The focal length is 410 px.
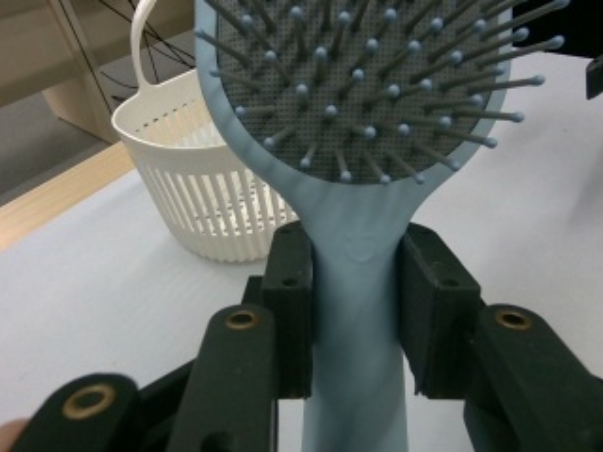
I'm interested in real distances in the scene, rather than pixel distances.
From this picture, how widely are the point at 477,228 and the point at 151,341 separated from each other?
0.787 ft

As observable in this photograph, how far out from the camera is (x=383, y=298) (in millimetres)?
91

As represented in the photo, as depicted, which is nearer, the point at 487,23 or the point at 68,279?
the point at 487,23

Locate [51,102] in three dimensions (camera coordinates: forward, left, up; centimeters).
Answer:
(201.6, 120.3, 59.6)

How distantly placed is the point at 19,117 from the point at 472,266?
2.449 m

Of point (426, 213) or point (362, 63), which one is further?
point (426, 213)

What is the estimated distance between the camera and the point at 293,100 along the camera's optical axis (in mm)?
82

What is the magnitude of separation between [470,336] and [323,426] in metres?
0.043

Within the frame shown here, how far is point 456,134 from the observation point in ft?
0.259

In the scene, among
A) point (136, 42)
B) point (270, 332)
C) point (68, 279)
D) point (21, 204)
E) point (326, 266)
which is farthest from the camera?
point (21, 204)

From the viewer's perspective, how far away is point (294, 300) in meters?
0.076

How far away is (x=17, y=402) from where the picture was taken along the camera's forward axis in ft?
0.774

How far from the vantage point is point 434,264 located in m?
0.080

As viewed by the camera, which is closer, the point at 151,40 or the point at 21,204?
the point at 21,204

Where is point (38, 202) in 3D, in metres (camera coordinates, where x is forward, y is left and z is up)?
(0.413, 0.259, 0.023)

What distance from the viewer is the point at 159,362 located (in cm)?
24.5

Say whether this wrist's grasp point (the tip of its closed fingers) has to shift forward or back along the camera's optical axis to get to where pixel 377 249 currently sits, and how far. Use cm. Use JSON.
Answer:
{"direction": "back", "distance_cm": 2.4}

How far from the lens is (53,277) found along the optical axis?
0.305 metres

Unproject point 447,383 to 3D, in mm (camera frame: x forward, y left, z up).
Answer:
(78, -29, -31)

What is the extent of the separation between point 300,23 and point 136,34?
0.224m

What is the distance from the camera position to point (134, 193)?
37.2 centimetres

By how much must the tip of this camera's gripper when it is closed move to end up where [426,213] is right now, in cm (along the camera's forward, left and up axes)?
(20.6, -8.5, 1.7)

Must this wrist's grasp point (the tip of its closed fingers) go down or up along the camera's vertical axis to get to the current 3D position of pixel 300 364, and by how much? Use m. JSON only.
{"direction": "down", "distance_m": 0.019}

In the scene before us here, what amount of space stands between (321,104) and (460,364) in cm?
5.8

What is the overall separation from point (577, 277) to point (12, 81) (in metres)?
1.696

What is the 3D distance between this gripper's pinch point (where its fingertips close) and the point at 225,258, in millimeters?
191

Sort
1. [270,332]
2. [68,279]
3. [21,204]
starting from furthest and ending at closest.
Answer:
[21,204], [68,279], [270,332]
